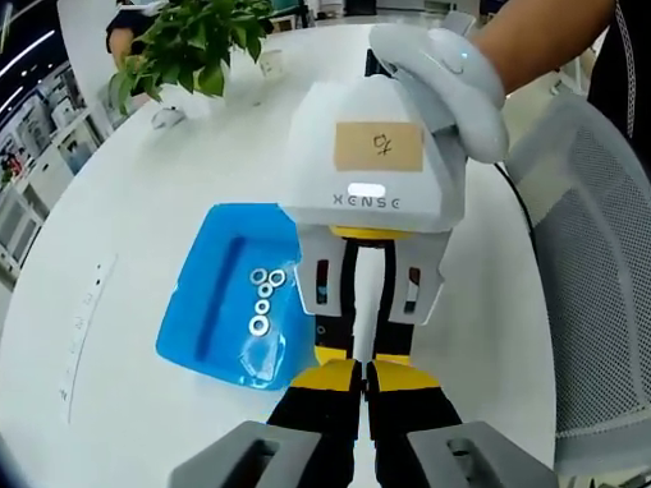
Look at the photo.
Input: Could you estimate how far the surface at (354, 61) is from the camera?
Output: Approximately 66.3 cm
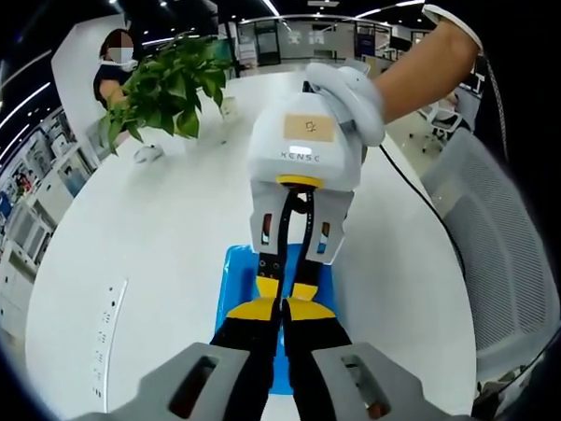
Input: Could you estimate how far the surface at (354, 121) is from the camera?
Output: Approximately 9.4 cm
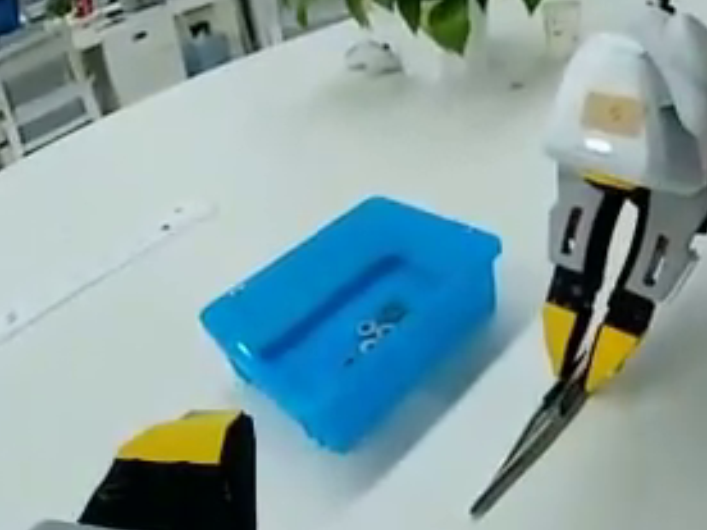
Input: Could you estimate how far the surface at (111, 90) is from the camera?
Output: Approximately 233.4 cm
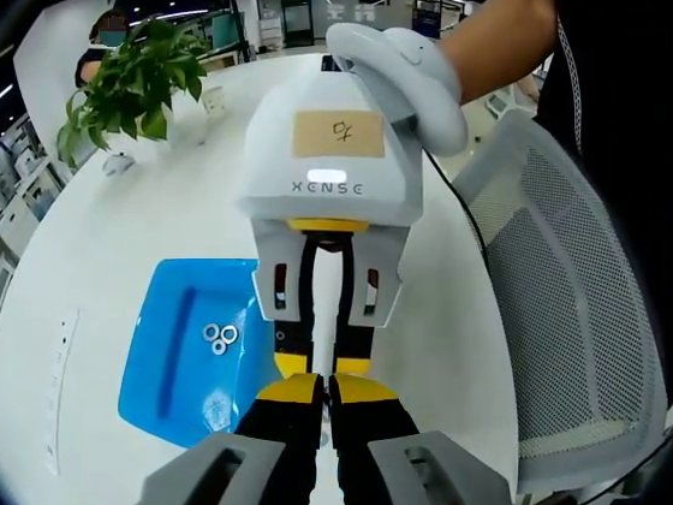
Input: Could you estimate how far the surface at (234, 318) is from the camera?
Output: Approximately 23.5 cm
